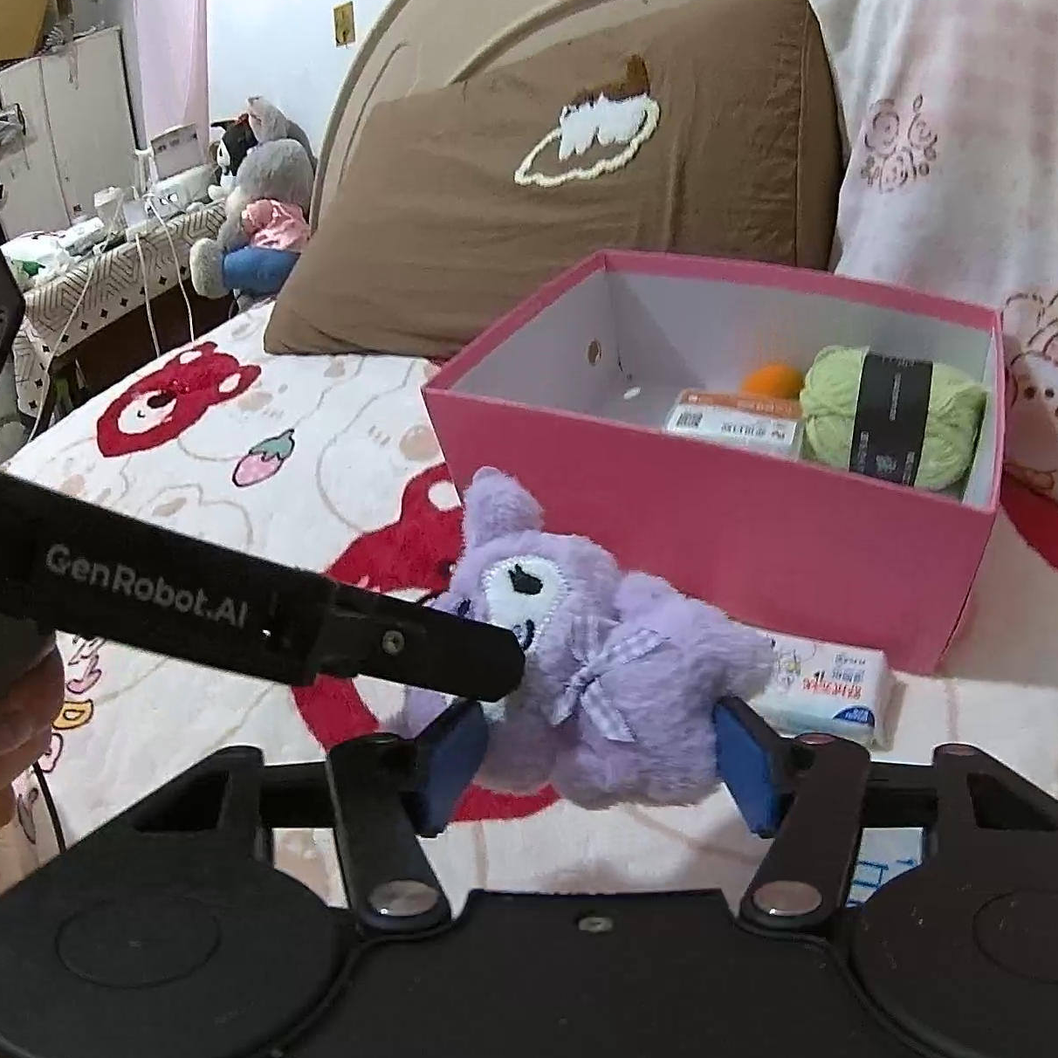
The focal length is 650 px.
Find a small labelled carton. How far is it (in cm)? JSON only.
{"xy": [731, 418], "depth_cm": 38.4}
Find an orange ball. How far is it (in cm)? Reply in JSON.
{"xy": [771, 381], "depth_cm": 41.0}
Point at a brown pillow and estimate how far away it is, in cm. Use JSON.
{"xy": [561, 187], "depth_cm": 46.5}
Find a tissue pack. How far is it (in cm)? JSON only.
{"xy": [832, 684], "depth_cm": 26.6}
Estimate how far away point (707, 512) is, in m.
0.28
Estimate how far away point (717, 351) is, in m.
0.44
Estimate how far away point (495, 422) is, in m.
0.30
